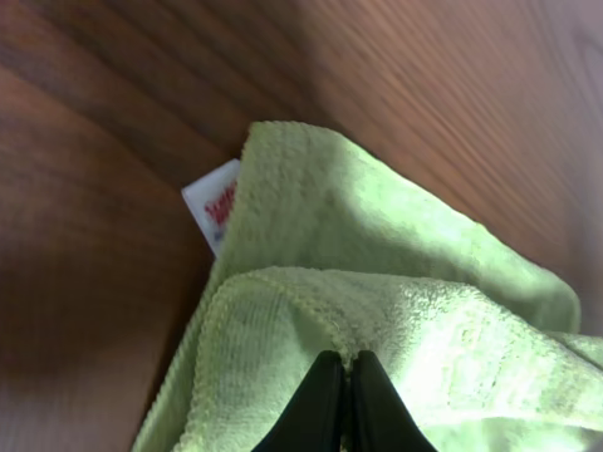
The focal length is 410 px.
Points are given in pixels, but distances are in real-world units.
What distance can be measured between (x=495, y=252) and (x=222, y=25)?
187 millimetres

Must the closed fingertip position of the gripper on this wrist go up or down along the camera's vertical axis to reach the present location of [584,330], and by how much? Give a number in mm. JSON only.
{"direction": "down", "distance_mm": 64}

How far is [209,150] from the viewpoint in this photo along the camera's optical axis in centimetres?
12.9

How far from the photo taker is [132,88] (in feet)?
0.38

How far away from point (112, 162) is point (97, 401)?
0.07 m

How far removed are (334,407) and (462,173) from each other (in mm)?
178

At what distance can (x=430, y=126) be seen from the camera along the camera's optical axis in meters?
0.20

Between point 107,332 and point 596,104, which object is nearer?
point 107,332

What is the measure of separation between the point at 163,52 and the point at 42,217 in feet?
0.18

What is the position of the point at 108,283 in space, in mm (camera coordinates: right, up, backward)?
(-51, -15, -115)

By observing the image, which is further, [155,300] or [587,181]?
[587,181]

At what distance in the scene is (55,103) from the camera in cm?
10.6

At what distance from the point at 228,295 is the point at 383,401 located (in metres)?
0.07

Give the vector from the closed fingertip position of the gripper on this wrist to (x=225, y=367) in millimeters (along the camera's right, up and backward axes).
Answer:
(-32, -9, -31)

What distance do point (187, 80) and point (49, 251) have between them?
59mm

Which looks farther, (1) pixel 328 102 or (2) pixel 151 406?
(1) pixel 328 102

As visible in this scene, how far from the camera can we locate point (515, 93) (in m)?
0.24

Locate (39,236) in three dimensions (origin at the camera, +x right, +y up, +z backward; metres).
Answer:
(-0.063, -0.003, -0.105)

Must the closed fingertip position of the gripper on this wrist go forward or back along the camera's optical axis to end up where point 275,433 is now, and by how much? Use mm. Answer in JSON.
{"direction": "back", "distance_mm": 36}

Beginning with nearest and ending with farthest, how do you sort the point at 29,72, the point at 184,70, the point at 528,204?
the point at 29,72 → the point at 184,70 → the point at 528,204

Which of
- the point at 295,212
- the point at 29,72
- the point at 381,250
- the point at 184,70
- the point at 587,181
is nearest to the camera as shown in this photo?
the point at 29,72

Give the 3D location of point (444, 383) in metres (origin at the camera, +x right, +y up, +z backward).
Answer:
(0.060, -0.066, -0.164)

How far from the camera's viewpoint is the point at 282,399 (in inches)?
5.41

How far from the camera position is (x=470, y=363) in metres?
0.17

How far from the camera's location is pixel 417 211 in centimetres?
18.5

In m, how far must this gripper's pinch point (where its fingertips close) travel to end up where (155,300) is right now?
0.06

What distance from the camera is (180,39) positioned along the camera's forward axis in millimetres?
122
